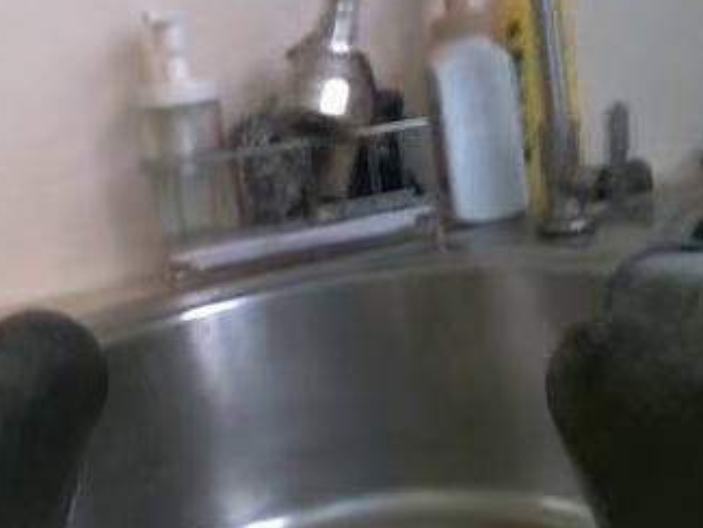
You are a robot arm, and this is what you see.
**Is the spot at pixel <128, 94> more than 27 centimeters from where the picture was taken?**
Yes

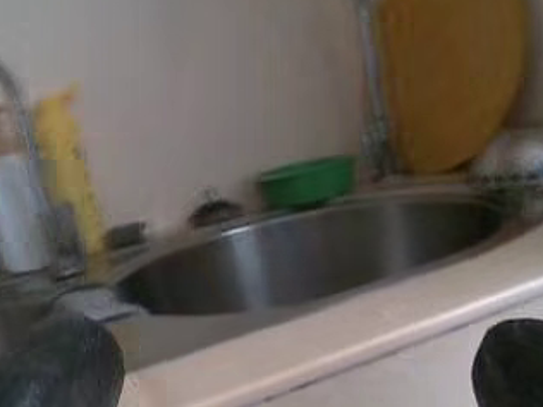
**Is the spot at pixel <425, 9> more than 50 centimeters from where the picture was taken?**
Yes

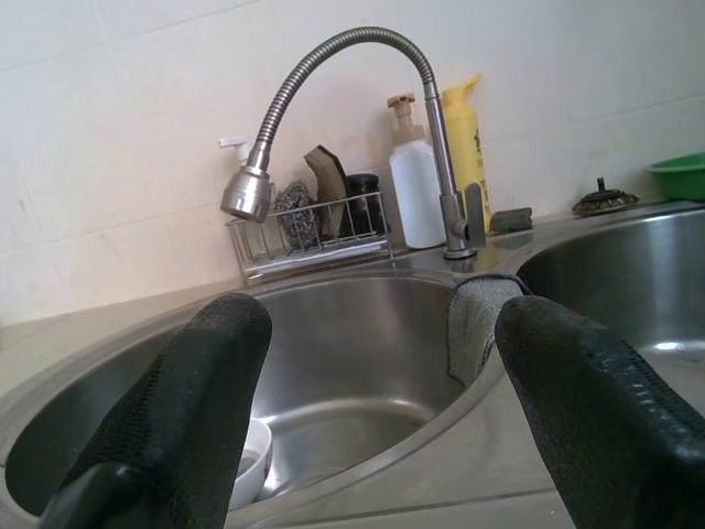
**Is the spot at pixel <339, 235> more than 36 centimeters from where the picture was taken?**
Yes

